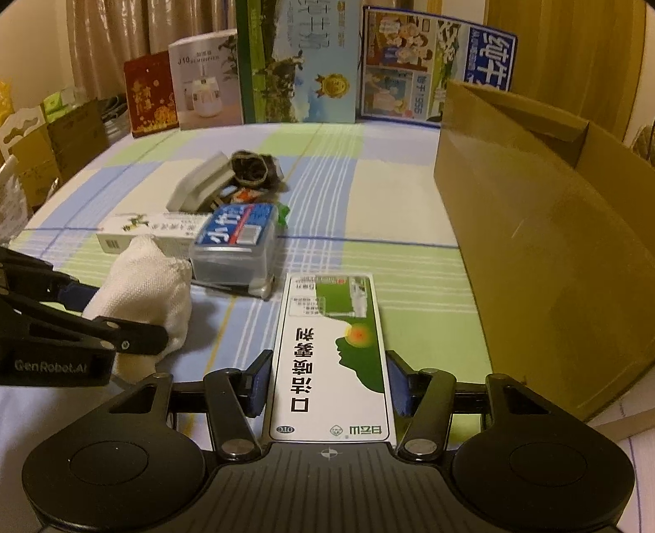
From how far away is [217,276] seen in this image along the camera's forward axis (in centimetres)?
21.4

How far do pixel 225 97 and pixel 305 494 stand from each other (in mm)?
587

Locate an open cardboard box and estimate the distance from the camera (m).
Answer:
[558, 210], 0.110 m

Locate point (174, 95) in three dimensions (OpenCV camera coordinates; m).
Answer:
(-0.286, -0.326, 0.473)

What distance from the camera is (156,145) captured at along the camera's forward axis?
1.559ft

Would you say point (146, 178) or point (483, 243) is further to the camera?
point (146, 178)

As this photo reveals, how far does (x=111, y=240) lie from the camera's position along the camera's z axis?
25.4cm

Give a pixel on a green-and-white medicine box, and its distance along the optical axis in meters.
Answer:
[329, 348], 0.130 meters

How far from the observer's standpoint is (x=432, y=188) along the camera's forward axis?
34.8cm

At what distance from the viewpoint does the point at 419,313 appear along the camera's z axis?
214 millimetres

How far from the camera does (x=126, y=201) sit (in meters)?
0.34

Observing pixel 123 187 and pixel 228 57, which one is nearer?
pixel 123 187

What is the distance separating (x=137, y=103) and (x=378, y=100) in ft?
1.54

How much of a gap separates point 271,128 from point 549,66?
2.070 ft

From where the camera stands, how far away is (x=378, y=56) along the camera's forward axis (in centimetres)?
45.6

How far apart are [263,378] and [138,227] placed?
0.22m

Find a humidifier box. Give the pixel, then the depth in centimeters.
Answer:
(208, 82), 46.1 centimeters

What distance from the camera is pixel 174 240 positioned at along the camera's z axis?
0.25 m

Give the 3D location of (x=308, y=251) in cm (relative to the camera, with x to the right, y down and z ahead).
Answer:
(-1.6, -1.2, 26.3)

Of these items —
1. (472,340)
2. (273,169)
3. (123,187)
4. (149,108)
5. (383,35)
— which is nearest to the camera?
(472,340)
